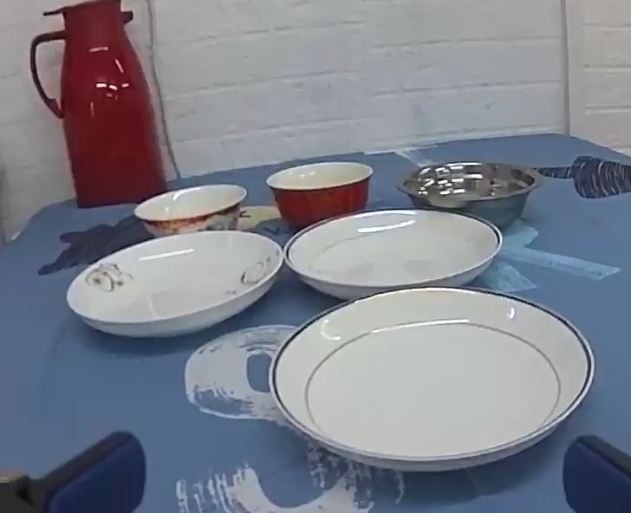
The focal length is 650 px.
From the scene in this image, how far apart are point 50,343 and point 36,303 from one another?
0.336 feet

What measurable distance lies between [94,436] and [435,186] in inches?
17.13

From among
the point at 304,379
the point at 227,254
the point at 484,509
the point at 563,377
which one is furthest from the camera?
the point at 227,254

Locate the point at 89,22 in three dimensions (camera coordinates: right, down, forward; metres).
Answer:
(-0.315, -0.323, 0.816)

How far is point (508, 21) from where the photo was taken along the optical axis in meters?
0.990

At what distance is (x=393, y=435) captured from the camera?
321 millimetres

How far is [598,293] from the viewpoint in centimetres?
46.1

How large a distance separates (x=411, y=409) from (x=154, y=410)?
0.518 ft

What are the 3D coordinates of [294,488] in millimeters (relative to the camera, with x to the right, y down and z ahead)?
(-11, 114, 304)

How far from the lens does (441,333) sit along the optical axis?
408 mm

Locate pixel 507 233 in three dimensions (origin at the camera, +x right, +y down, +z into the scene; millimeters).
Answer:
(183, -23, 601)

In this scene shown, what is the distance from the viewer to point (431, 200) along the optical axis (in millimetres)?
596

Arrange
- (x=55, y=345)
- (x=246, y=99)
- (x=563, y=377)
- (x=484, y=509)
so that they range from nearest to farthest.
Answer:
(x=484, y=509) → (x=563, y=377) → (x=55, y=345) → (x=246, y=99)

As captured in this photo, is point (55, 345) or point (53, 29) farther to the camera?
point (53, 29)

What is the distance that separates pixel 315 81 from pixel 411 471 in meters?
0.781

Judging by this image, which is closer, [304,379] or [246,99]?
[304,379]

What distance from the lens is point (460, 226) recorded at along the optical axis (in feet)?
1.844

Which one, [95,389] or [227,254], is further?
[227,254]

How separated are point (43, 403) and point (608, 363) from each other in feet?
1.207

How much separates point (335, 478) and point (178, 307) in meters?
0.253

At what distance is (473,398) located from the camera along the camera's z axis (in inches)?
13.50

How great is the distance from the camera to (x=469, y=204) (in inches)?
22.59

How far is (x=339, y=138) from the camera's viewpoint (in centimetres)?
102.1
